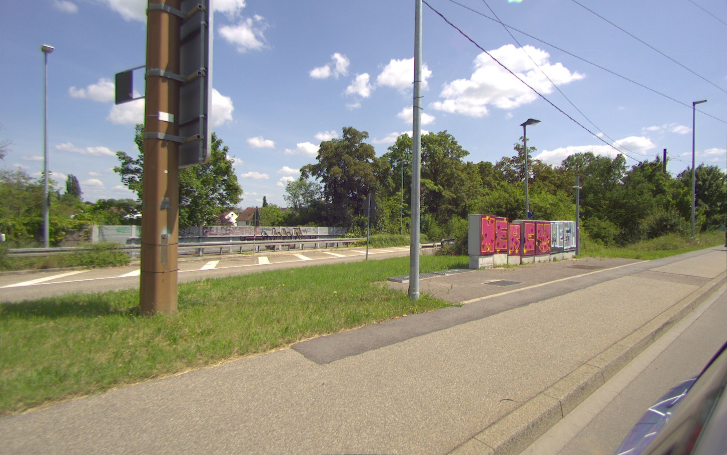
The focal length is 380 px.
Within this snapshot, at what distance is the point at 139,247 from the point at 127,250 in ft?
1.82

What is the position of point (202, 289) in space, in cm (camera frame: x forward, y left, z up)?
(781, 326, -133)

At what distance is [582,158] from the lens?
70.0 m

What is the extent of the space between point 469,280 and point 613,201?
43555mm

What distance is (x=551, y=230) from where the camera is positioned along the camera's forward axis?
514 inches

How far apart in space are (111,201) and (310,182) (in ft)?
57.8

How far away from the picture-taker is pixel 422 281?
26.8 ft

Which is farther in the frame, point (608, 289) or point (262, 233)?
point (262, 233)

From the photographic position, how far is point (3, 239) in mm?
14159

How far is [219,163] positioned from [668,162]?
55127mm

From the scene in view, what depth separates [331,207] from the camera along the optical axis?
32.0 meters

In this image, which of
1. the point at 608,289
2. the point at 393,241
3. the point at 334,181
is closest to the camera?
the point at 608,289

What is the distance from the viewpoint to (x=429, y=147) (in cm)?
4460

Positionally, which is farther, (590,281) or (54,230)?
(54,230)

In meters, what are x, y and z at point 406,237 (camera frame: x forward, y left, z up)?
(38.87, -4.98, -1.41)

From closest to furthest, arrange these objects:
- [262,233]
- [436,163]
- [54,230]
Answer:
[54,230] < [262,233] < [436,163]

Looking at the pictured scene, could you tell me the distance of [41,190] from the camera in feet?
53.2

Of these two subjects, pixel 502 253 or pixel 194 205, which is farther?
pixel 194 205

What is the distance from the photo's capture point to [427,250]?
20479 millimetres

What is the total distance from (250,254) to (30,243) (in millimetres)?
9857

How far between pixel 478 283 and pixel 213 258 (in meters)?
16.2

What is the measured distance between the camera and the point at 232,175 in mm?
22756

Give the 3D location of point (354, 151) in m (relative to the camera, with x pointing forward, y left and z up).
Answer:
(32.89, 0.33, 6.04)
